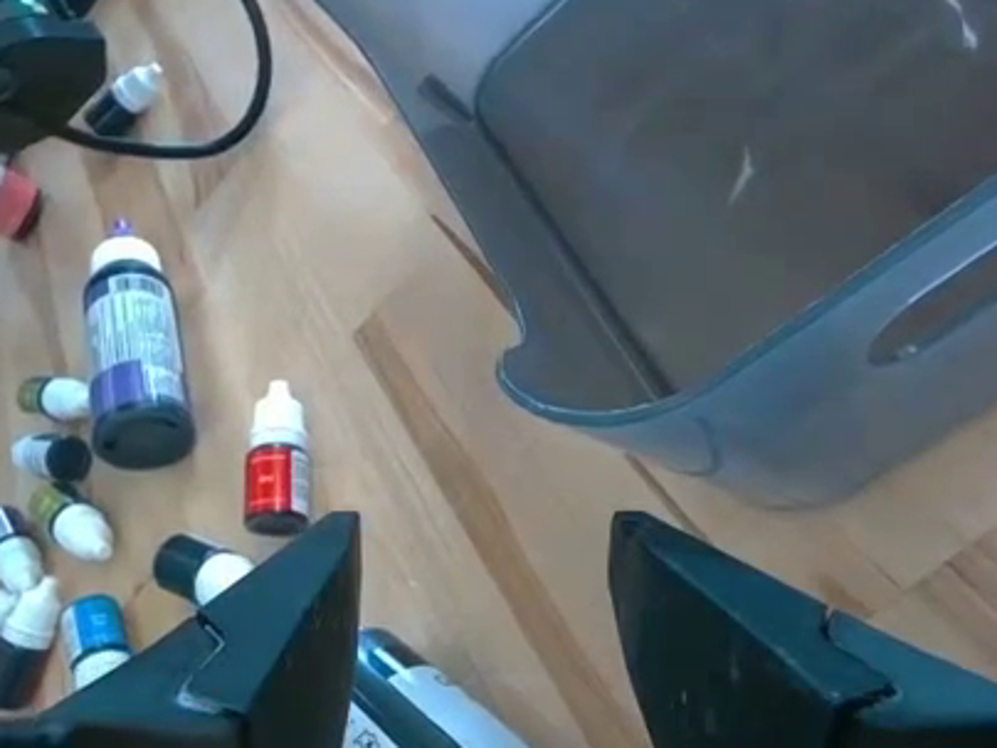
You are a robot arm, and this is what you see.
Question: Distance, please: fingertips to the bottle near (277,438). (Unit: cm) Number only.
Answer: 14.3

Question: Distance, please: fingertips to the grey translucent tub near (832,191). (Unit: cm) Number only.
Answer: 12.5

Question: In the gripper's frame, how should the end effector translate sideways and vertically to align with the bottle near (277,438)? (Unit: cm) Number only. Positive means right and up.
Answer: [-5.6, -3.4]

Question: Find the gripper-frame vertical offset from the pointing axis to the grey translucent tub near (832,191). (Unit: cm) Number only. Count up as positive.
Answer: 4.0

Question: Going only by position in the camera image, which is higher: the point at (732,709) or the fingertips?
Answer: the fingertips

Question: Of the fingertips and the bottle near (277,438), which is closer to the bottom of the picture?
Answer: the fingertips

